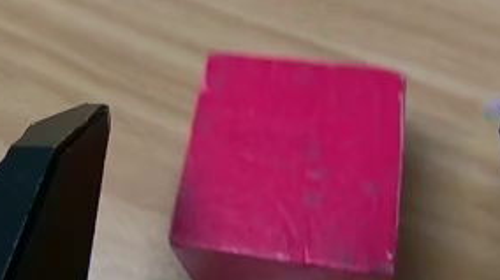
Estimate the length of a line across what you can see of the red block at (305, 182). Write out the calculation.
Real span ~ 4.2 cm
Edges: (184, 167), (400, 195)
Span in the image = sqrt((400 - 184)**2 + (195 - 167)**2) = 218 px
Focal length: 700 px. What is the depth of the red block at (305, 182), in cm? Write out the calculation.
Depth = focal length * real span / span in the image = 700 * 4.2 / 218 = 13.5 cm
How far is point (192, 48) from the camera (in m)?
0.192
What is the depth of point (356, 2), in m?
0.190
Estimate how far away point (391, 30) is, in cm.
18.4
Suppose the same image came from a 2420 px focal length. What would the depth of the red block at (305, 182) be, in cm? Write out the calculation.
Depth = focal length * real span / span in the image = 2420 * 4.2 / 218 = 46.6 cm
